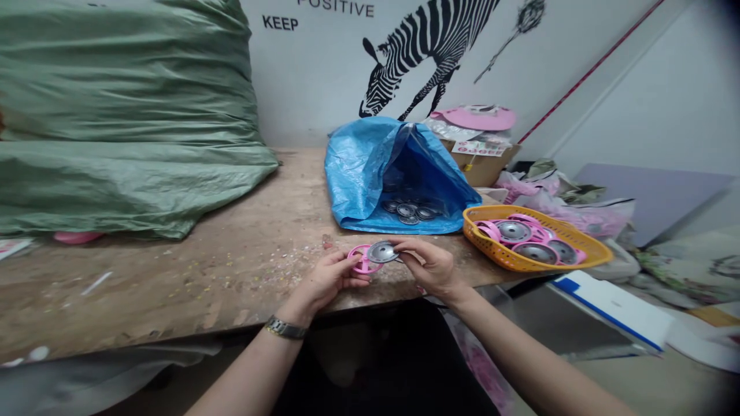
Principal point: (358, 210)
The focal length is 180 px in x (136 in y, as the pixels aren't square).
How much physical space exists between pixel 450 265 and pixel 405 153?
64.2 cm

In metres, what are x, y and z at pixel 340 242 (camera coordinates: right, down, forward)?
(-0.044, 0.102, 0.439)

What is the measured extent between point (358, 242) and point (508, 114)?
134.6 cm

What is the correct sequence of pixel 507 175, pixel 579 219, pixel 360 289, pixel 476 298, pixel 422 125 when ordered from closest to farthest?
pixel 476 298
pixel 360 289
pixel 422 125
pixel 579 219
pixel 507 175

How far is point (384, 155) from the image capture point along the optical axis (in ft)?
1.484

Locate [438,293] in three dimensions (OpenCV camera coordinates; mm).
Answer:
(110, 154, 255)

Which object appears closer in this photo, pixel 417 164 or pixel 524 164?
pixel 417 164

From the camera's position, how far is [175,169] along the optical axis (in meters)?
0.503

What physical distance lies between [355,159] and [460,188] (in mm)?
396

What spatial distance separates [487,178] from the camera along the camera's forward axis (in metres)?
1.164

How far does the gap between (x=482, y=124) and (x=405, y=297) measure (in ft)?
3.990

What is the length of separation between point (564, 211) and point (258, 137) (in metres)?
1.548

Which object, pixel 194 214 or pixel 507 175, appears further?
pixel 507 175

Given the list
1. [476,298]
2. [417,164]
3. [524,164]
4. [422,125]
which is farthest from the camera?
[524,164]

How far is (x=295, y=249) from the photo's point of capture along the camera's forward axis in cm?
41.0

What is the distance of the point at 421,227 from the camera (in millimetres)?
509

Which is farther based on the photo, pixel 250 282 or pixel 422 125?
pixel 422 125

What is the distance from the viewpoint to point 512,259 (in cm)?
34.8

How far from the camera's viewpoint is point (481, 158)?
1059 mm

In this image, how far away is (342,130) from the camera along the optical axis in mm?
803

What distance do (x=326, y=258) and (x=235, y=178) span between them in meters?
0.492

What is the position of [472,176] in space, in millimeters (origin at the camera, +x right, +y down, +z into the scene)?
(695, -278, 1134)

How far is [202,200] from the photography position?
491 mm
